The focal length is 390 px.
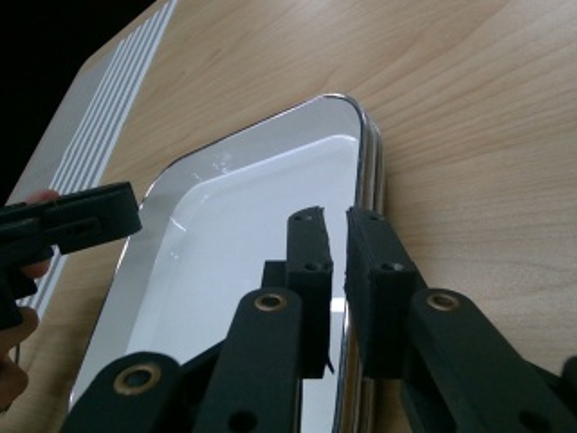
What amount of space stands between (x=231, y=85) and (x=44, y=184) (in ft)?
1.197

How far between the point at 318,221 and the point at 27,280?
18.9cm

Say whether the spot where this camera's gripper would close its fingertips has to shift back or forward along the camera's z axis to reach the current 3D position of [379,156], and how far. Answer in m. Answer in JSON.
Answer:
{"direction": "forward", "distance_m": 0.041}

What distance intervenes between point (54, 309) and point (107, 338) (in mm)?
146

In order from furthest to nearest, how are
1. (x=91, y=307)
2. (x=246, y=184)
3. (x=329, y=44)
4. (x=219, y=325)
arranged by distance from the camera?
(x=91, y=307), (x=329, y=44), (x=246, y=184), (x=219, y=325)

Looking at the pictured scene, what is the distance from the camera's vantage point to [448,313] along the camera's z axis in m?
0.066

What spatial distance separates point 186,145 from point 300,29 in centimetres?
11.8

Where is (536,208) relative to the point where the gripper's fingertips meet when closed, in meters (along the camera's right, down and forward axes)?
(0.067, -0.011, 0.010)

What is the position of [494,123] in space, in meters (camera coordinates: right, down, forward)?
(0.078, -0.035, 0.144)

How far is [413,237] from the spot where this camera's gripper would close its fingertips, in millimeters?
48

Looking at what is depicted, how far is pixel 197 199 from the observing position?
0.242m

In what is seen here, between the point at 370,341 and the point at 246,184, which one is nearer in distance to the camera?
the point at 370,341

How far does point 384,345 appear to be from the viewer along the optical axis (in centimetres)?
7.7

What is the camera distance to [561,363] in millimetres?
101

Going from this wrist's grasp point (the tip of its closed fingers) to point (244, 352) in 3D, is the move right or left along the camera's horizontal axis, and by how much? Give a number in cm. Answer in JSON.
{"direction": "left", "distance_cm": 1.9}

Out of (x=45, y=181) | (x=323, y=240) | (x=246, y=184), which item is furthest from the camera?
(x=45, y=181)

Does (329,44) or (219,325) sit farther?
(329,44)

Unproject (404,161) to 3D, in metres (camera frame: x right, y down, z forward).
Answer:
(0.049, -0.023, 0.163)

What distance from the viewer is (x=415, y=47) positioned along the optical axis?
189 mm

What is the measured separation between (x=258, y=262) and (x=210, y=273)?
34mm

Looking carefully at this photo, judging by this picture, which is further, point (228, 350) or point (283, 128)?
point (283, 128)

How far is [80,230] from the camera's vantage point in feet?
0.642

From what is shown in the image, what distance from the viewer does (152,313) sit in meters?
0.222

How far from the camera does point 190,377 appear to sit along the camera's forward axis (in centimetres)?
6.3

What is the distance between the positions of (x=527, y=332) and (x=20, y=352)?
373mm

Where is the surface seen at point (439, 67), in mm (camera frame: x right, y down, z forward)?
(68, -67, 174)

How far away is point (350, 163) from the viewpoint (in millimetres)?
177
